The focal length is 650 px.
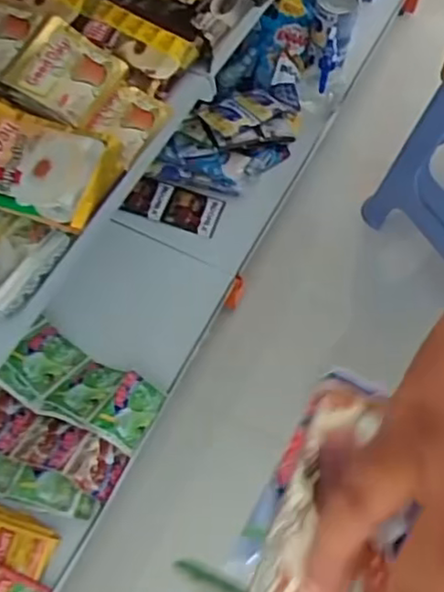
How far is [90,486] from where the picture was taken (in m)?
0.846

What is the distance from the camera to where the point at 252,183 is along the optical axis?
112.0 centimetres

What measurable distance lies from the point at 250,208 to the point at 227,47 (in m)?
0.405

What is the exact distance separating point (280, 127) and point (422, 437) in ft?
3.374

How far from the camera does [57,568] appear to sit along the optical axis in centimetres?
81.0

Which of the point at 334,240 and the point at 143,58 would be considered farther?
the point at 334,240

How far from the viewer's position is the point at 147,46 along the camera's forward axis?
0.671m

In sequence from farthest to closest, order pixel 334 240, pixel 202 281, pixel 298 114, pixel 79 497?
1. pixel 334 240
2. pixel 298 114
3. pixel 202 281
4. pixel 79 497

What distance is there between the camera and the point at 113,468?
868 mm

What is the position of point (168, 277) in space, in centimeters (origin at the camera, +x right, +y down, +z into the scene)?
(-8.5, -3.0, 104.1)

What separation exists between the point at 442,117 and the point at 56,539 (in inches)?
32.94

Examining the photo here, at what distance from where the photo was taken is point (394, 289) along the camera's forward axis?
1.717 metres

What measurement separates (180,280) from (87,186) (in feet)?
1.678

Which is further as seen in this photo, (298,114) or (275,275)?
(275,275)

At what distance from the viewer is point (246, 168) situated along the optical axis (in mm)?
1115

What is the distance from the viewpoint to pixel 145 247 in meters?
1.044

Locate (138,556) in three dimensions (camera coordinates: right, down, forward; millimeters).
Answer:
(-126, 393, 984)

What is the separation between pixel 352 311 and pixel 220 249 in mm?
759

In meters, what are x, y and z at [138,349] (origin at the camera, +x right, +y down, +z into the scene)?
(-0.131, 0.084, 1.029)

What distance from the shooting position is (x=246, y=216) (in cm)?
109.6

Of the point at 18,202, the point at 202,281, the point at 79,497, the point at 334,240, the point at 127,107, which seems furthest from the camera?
the point at 334,240

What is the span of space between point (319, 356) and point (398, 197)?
719 millimetres

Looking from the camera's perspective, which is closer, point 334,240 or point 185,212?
point 185,212
